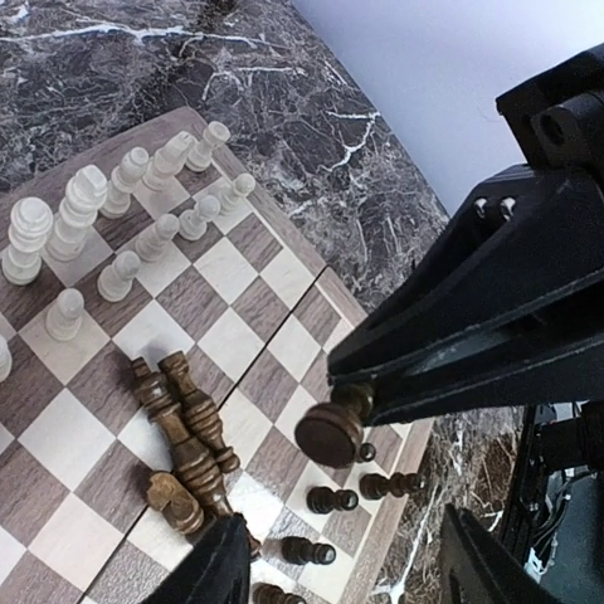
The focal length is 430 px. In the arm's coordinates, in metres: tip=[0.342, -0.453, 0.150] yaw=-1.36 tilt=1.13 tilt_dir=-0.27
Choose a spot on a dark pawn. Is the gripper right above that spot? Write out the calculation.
Dark pawn: pixel (300, 550)
Going straight down, the gripper lands at: (184, 523)
Gap right in the picture ≈ 0.063 m
Gap up in the picture ≈ -0.010 m
Picture right, in the arm's axes = (cos(yaw), sin(yaw)) = (cos(-1.36), sin(-1.36)) = (0.209, -0.978)
Picture up, in the arm's axes = (-sin(yaw), cos(yaw)) = (0.978, 0.209)
Move = gap right × picture right + gap up × picture up = 0.063 × (0.209, -0.978) + (-0.010) × (0.978, 0.209) = (0.003, -0.064) m
Goal = tip + move = (0.342, -0.453) + (0.003, -0.064) = (0.345, -0.517) m
Distance to move = √(0.003² + (-0.064)²) = 0.064 m
Lined up (within 0.02 m)? 0.064 ≥ 0.02, so no
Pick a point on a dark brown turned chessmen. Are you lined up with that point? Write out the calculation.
Dark brown turned chessmen: pixel (330, 428)
Going straight down, the gripper lands at: (184, 523)
Gap right in the picture ≈ -0.010 m (measured parallel to the ground, though from here the point appears right of the landing spot)
Gap up in the picture ≈ 0.024 m
Picture right, in the arm's axes = (cos(yaw), sin(yaw)) = (cos(-1.36), sin(-1.36)) = (0.209, -0.978)
Picture up, in the arm's axes = (-sin(yaw), cos(yaw)) = (0.978, 0.209)
Move = gap right × picture right + gap up × picture up = -0.010 × (0.209, -0.978) + 0.024 × (0.978, 0.209) = (0.021, 0.015) m
Goal = tip + move = (0.342, -0.453) + (0.021, 0.015) = (0.363, -0.438) m
Distance to move = √(0.021² + 0.015²) = 0.026 m
Lined up (within 0.02 m)? 0.026 ≥ 0.02, so no
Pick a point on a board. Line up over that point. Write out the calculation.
Board: pixel (50, 522)
Going straight down, the gripper lands at: (184, 523)
Gap right in the picture ≈ -0.053 m
Gap up in the picture ≈ -0.007 m
Picture right, in the arm's axes = (cos(yaw), sin(yaw)) = (cos(-1.36), sin(-1.36)) = (0.209, -0.978)
Picture up, in the arm's axes = (-sin(yaw), cos(yaw)) = (0.978, 0.209)
Move = gap right × picture right + gap up × picture up = -0.053 × (0.209, -0.978) + (-0.007) × (0.978, 0.209) = (-0.018, 0.050) m
Goal = tip + move = (0.342, -0.453) + (-0.018, 0.050) = (0.324, -0.403) m
Distance to move = √((-0.018)² + 0.050²) = 0.053 m
Already lined up (within 0.02 m)? 0.053 ≥ 0.02, so no
